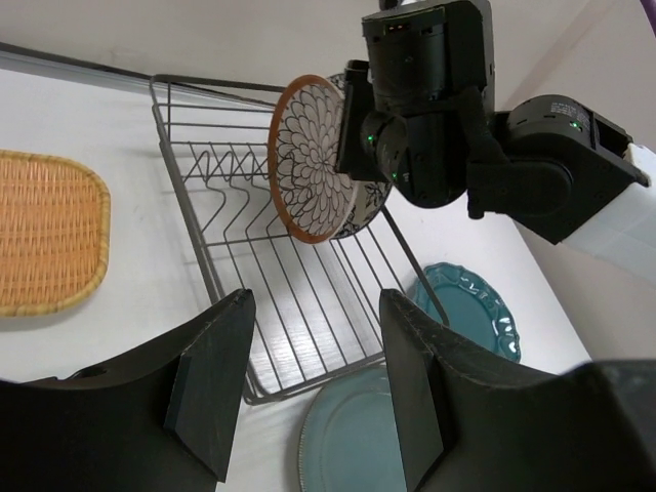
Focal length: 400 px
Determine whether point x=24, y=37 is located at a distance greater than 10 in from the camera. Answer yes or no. Yes
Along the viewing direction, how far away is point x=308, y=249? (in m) 0.573
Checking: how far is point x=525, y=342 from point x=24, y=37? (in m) 0.874
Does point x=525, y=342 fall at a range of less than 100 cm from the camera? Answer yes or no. Yes
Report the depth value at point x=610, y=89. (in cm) 75.3
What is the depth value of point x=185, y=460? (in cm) 8.1
